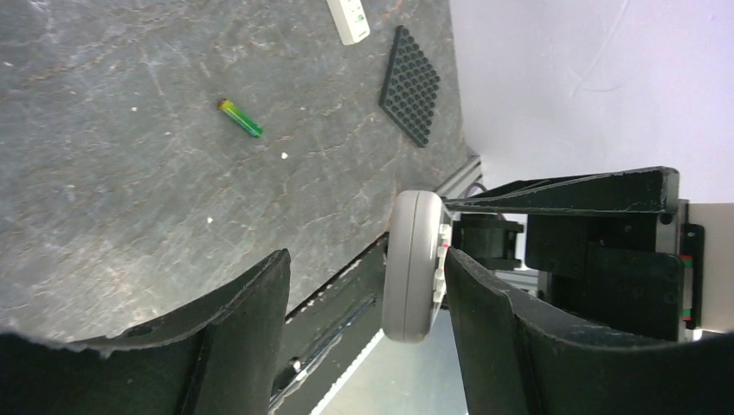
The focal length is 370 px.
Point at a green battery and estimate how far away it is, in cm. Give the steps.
Location: (228, 107)
Edge pixels: (220, 100), (260, 134)
Apparent span = sqrt((260 - 220)**2 + (134 - 100)**2) = 52 px
Actual span ~ 4.3 cm
Depth = focal length * actual span / apparent span = 370 * 4.3 / 52 = 30.6 cm
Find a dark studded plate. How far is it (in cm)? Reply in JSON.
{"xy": [411, 78], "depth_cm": 54.0}
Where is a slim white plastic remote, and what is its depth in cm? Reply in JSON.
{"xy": [357, 34], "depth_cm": 42.2}
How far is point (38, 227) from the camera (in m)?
0.213
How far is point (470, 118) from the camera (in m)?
0.791
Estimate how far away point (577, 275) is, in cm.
21.0
